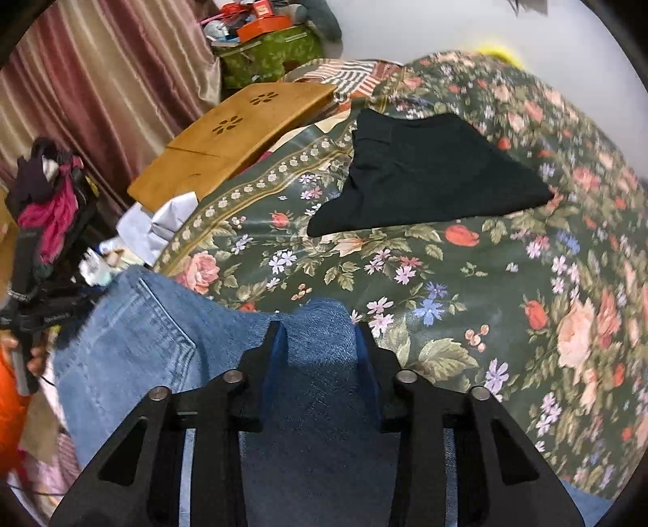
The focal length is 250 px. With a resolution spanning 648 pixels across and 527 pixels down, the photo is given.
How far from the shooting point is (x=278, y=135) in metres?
0.443

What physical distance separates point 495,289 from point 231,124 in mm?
590

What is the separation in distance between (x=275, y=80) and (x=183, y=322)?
135.1 centimetres

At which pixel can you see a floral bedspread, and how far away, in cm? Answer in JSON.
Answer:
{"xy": [486, 304], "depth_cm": 11.8}

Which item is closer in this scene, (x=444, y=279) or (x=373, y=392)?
(x=373, y=392)

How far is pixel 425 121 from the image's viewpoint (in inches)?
12.36

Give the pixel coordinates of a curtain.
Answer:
[101, 81]

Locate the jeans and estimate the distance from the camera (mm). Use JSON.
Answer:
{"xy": [154, 336], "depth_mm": 144}

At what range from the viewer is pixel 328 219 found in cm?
24.3

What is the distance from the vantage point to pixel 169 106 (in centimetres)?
98.4

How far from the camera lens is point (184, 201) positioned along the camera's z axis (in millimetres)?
342

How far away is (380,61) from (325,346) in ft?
2.904

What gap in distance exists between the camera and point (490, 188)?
0.663ft

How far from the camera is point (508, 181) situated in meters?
0.194

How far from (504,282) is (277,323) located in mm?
135

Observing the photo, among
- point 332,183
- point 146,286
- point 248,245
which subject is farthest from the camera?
point 332,183

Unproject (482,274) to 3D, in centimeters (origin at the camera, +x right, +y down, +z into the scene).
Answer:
(10.4, 0.3, 13.3)

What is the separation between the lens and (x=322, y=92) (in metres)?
0.493

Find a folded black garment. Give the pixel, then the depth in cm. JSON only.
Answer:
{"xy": [425, 182], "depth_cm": 24.4}

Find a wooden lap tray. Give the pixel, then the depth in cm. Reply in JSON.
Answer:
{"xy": [242, 134], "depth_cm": 44.8}

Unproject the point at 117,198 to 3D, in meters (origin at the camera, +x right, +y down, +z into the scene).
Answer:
(-1.138, -0.404, 1.044)

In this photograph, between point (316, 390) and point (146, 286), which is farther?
point (146, 286)
